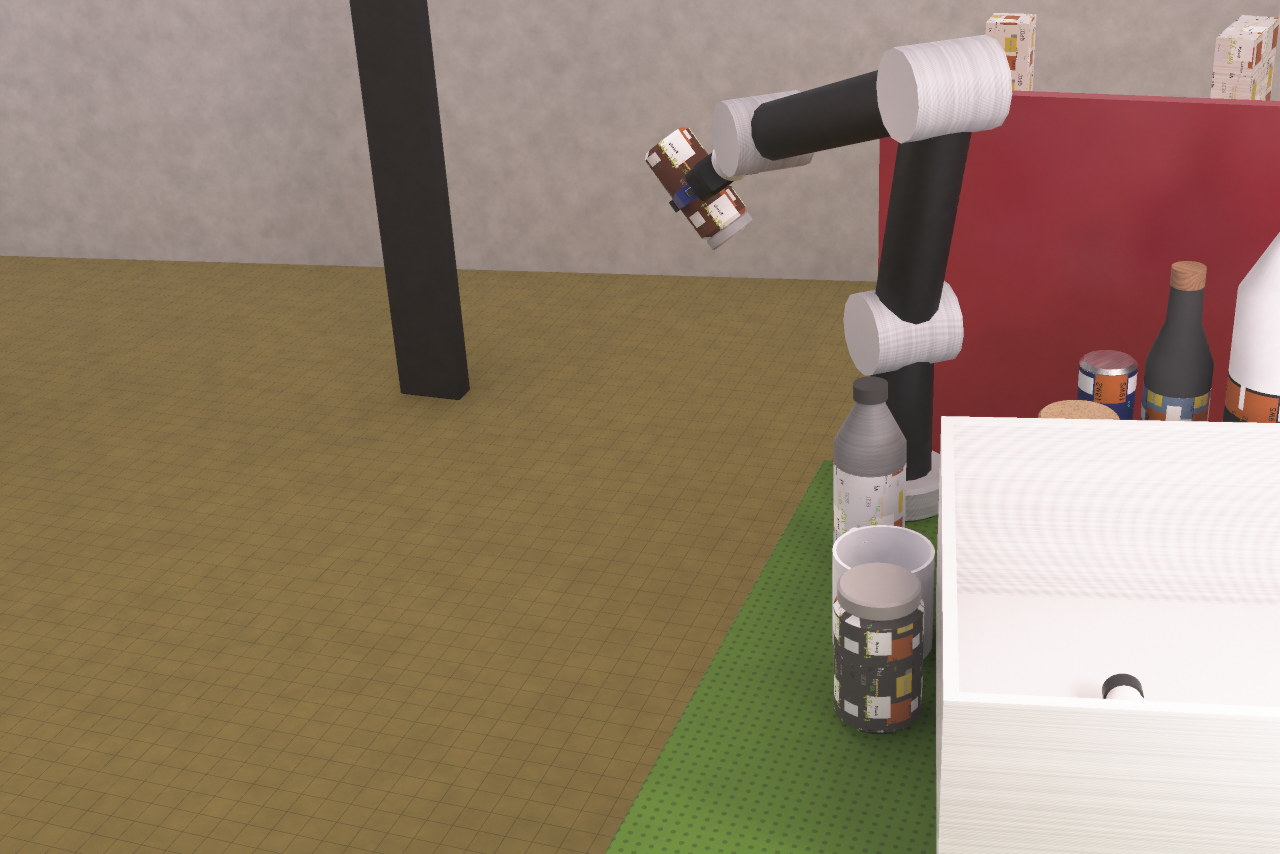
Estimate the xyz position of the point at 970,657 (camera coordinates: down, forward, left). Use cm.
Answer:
(18.9, 135.0, -27.1)

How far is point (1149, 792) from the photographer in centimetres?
102.9

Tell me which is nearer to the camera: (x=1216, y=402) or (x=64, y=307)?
(x=1216, y=402)

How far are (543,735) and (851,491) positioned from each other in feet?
4.541

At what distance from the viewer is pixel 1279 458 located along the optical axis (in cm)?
133.4

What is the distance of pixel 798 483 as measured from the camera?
3411 millimetres

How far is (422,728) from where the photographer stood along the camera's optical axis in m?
2.726

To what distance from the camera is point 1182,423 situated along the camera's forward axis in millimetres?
1339

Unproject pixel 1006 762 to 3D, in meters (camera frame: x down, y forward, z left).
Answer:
(0.211, 1.036, -0.230)

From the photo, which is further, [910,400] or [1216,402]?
[1216,402]

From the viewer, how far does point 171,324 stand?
4.388 metres

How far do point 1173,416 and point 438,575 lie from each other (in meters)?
1.890

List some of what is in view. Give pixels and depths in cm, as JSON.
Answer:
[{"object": "jar", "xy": [878, 648], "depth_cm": 122.9}]

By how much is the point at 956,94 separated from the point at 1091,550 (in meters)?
0.400

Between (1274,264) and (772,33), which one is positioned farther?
(772,33)

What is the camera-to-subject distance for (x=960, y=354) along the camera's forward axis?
189.7 cm

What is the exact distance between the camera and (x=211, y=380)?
4044mm

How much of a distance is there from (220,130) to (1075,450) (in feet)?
12.120
